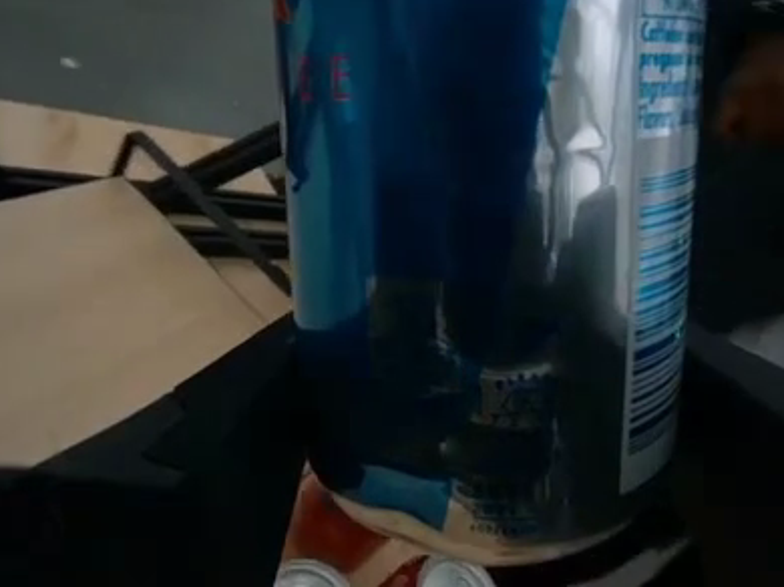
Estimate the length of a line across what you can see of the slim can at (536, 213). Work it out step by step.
Physical size ≈ 4.9 cm
Endpoints: (290, 213), (690, 213)
Size in the image = 690 − 290 = 400 px
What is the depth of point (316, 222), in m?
0.08
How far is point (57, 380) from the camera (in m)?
0.27
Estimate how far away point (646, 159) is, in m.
0.07
